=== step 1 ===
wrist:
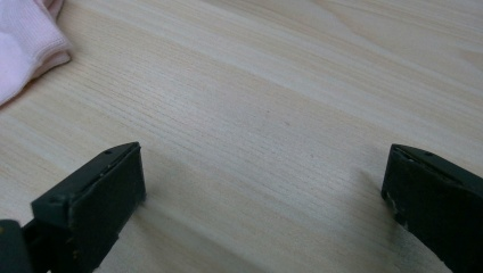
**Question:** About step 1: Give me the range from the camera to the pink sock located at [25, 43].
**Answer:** roughly 11.8 cm

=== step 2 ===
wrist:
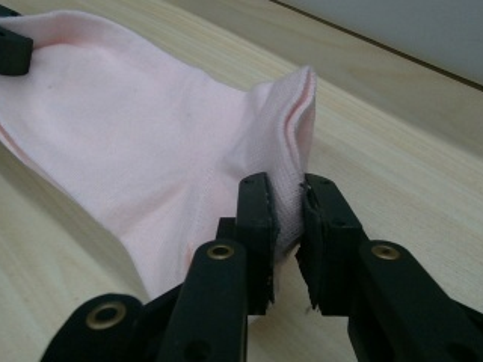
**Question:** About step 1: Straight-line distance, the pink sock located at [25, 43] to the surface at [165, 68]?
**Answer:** roughly 6.6 cm

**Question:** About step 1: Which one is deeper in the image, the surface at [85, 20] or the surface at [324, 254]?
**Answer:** the surface at [85, 20]

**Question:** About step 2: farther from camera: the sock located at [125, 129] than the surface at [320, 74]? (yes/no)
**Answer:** no

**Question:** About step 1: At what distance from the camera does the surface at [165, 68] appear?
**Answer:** roughly 12.6 cm

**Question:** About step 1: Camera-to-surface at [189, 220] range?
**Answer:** roughly 9.3 cm

